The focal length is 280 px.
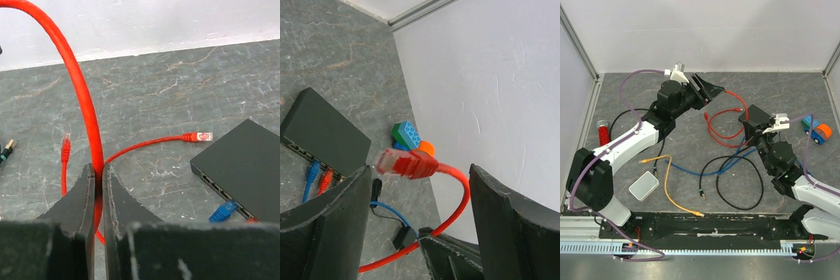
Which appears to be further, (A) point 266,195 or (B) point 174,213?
(B) point 174,213

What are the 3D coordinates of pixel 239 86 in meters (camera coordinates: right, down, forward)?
(0.156, -0.086, 0.474)

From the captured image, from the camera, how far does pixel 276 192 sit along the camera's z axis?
319mm

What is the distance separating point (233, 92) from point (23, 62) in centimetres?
54.0

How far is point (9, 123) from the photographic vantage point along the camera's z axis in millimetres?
571

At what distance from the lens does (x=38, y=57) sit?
697mm

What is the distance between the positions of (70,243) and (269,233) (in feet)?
0.089

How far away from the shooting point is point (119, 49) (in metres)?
0.631

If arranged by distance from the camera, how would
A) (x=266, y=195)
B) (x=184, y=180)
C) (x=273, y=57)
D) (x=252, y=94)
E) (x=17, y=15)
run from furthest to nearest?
(x=17, y=15) → (x=273, y=57) → (x=252, y=94) → (x=184, y=180) → (x=266, y=195)

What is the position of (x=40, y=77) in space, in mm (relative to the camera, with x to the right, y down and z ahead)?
(-245, -155, 665)

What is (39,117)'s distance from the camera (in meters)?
0.558

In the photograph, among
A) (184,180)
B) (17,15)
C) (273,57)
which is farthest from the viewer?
(17,15)

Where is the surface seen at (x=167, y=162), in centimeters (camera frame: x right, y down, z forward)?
(3.7, 3.2, 40.8)

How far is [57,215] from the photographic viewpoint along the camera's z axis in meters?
0.080

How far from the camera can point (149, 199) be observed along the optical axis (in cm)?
37.5

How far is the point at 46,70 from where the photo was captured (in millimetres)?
680

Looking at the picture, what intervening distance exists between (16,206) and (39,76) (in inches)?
14.41

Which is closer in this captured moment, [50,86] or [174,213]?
[174,213]

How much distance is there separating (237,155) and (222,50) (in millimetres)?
265

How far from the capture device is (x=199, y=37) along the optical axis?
0.578 metres

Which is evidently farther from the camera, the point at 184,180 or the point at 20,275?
the point at 184,180

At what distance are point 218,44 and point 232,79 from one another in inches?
4.70

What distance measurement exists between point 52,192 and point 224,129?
0.272 meters
